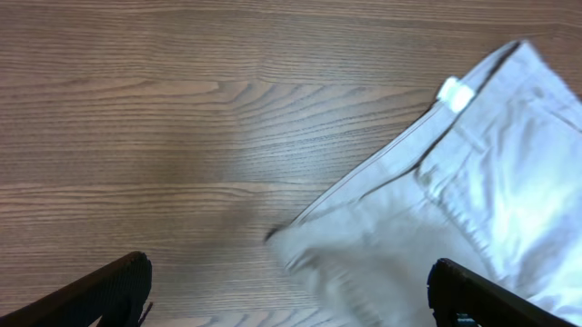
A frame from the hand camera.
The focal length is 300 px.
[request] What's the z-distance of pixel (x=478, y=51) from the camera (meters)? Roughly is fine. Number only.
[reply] 0.41
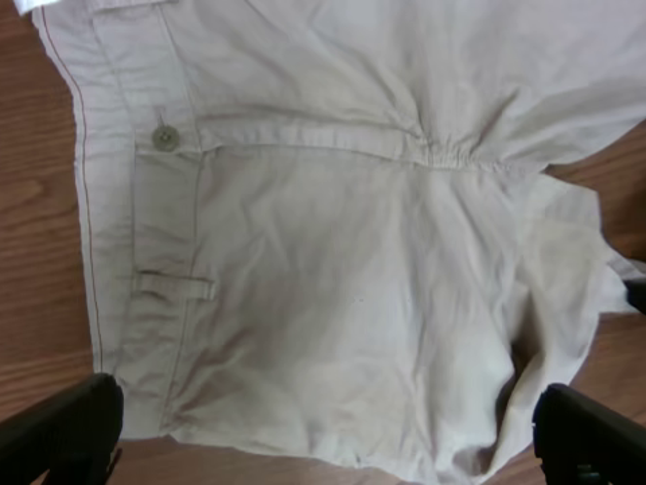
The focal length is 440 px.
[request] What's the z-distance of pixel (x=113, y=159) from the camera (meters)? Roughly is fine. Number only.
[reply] 0.30
